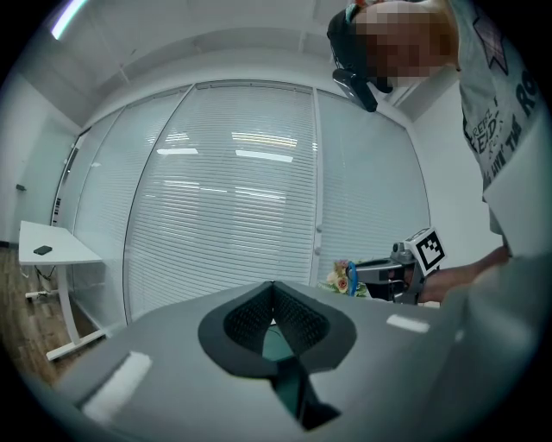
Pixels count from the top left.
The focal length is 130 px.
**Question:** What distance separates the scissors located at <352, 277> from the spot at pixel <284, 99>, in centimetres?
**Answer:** 117.3 centimetres

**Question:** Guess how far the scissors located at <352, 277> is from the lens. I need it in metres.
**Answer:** 0.223 metres

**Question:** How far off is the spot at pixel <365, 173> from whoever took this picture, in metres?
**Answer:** 0.715 metres

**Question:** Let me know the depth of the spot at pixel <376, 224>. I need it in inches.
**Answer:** 26.1 inches

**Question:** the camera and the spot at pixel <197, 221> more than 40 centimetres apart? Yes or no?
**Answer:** Yes

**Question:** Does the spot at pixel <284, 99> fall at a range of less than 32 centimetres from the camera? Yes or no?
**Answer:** No

